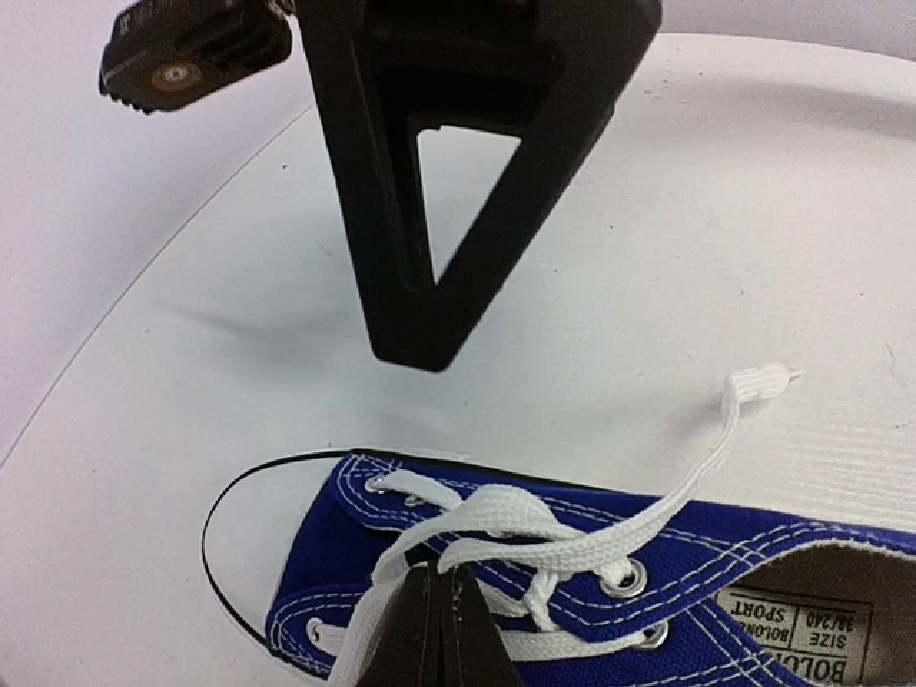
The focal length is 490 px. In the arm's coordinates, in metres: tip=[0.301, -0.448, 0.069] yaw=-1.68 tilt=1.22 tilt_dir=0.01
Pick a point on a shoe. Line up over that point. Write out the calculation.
Shoe: at (616, 590)
Where the gripper would land: (507, 625)
Gap right in the image ≈ 0.035 m
Gap up in the image ≈ -0.005 m, ignoring height (the point only appears above the landing spot because of the viewpoint)
Image right, in the arm's axes = (cos(yaw), sin(yaw)) = (cos(-1.68), sin(-1.68)) = (-0.109, -0.994)
Image up, in the arm's axes = (-sin(yaw), cos(yaw)) = (0.994, -0.109)
Move = gap right × image right + gap up × image up = 0.035 × (-0.109, -0.994) + (-0.005) × (0.994, -0.109) = (-0.009, -0.034) m
Goal = tip + move = (0.301, -0.448) + (-0.009, -0.034) = (0.292, -0.482) m
Distance to move = √((-0.009)² + (-0.034)²) = 0.035 m
Lined up before the move (within 0.02 m)? 0.035 ≥ 0.02, so no
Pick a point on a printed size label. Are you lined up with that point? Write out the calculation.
Printed size label: at (816, 636)
Where the gripper would land: (507, 625)
Gap right in the image ≈ 0.091 m
Gap up in the image ≈ -0.025 m
Image right, in the arm's axes = (cos(yaw), sin(yaw)) = (cos(-1.68), sin(-1.68)) = (-0.109, -0.994)
Image up, in the arm's axes = (-sin(yaw), cos(yaw)) = (0.994, -0.109)
Move = gap right × image right + gap up × image up = 0.091 × (-0.109, -0.994) + (-0.025) × (0.994, -0.109) = (-0.035, -0.088) m
Goal = tip + move = (0.301, -0.448) + (-0.035, -0.088) = (0.266, -0.536) m
Distance to move = √((-0.035)² + (-0.088)²) = 0.095 m
Lined up (within 0.02 m)? 0.095 ≥ 0.02, so no
